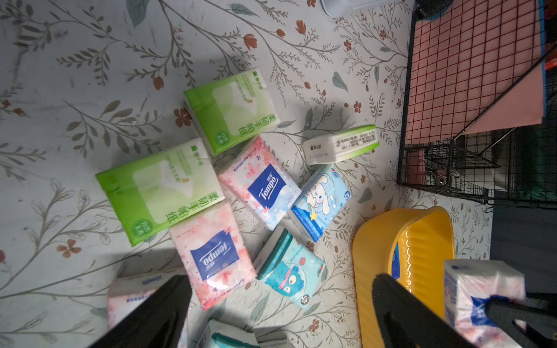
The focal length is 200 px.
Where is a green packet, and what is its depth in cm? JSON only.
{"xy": [159, 189], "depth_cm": 14.4}
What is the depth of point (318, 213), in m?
0.22
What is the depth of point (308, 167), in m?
0.25
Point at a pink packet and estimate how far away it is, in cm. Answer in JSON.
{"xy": [206, 236], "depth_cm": 15.9}
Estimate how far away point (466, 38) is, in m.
0.28
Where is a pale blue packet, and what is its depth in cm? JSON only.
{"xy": [325, 195], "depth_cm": 22.2}
